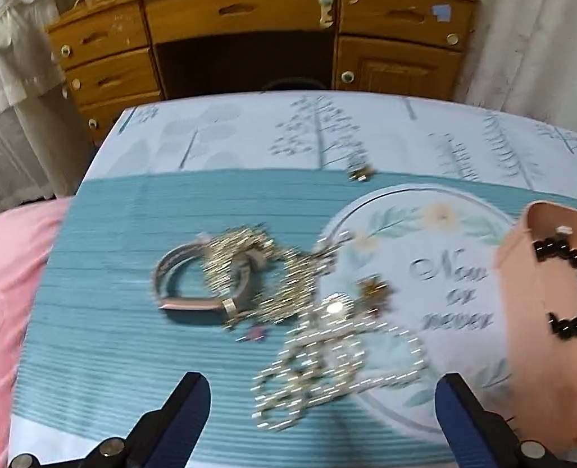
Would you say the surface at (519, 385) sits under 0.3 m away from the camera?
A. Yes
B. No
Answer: A
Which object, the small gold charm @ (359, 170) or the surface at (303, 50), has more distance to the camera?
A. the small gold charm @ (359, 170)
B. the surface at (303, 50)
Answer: B
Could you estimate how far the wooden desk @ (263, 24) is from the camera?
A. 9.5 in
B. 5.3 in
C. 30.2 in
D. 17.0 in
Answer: C
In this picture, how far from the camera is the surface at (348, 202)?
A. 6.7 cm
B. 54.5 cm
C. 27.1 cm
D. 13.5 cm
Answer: C
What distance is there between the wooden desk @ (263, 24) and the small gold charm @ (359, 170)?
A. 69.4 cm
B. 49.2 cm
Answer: A
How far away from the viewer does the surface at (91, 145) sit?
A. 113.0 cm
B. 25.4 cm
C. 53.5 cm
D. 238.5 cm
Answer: A
